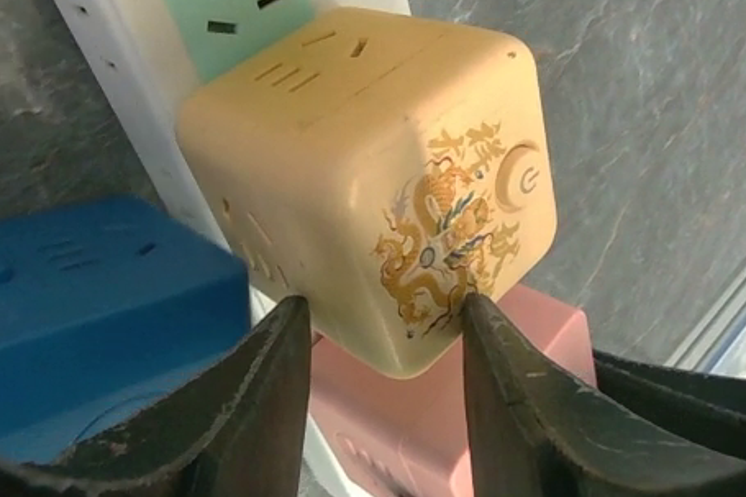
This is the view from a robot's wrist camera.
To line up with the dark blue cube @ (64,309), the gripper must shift left.
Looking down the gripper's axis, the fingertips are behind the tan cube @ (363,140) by 0.006 meters.
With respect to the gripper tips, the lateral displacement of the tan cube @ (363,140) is 0.003 meters to the left.
